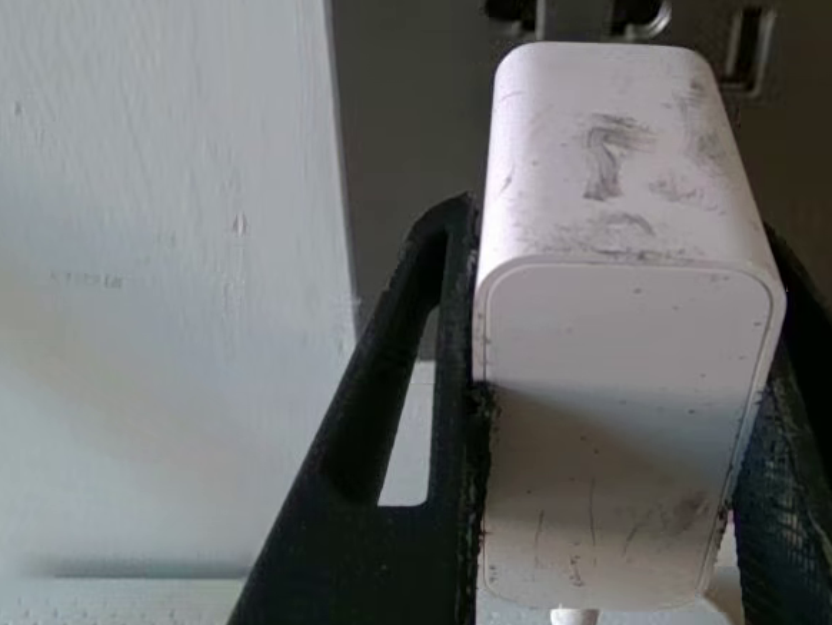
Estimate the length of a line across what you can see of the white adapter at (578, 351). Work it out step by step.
True span ≈ 3.1 cm
Endpoints: (473, 351), (775, 351)
Apparent span = 775 - 473 = 302 px
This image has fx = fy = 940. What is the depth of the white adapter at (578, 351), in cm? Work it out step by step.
Depth = focal length · true span / apparent span = 940 · 3.1 / 302 = 9.6 cm
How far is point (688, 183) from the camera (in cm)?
10.3
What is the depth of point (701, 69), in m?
0.13
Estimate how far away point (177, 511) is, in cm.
21.1
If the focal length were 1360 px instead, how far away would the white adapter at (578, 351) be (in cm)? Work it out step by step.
Depth = focal length · true span / apparent span = 1360 · 3.1 / 302 = 14.0 cm
